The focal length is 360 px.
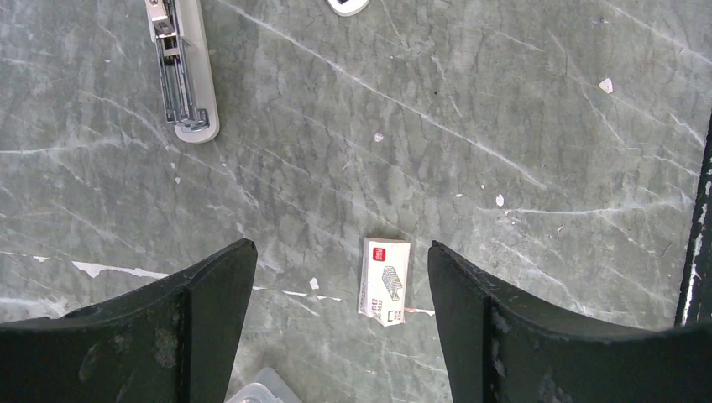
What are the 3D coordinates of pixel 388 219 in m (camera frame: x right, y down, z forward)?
(0.023, 0.011, 0.254)

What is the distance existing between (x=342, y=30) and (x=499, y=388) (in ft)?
0.784

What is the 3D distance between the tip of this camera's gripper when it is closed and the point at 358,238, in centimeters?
10.6

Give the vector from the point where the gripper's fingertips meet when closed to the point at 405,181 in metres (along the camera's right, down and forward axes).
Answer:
(0.041, -0.033, 0.103)

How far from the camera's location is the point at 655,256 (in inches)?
9.86

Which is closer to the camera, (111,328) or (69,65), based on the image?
(111,328)

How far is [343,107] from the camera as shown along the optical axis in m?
0.252

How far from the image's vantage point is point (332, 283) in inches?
10.11

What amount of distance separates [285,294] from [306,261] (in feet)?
0.092

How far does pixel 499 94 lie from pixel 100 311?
25.1cm

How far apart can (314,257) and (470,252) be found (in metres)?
0.110

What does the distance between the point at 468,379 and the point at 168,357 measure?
0.075 metres

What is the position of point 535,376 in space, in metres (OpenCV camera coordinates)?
(0.031, 0.029, 0.061)

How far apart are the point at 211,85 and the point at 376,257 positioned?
0.529ft

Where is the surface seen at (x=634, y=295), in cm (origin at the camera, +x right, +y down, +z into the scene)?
(19.6, 6.4, 25.2)

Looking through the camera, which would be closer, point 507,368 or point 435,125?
point 507,368

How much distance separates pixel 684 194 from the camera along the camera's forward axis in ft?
0.814

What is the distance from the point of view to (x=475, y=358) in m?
0.090

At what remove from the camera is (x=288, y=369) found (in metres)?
0.260

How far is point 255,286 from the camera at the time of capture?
258 millimetres

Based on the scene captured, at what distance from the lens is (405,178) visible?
0.829ft

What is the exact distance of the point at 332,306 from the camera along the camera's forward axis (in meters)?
0.258

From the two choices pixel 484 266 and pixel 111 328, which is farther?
pixel 484 266

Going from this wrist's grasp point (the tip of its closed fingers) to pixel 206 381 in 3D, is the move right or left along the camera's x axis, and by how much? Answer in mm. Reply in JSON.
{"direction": "left", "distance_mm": 36}

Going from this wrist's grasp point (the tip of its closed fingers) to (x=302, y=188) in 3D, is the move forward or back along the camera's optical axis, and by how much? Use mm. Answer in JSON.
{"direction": "forward", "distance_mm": 106}
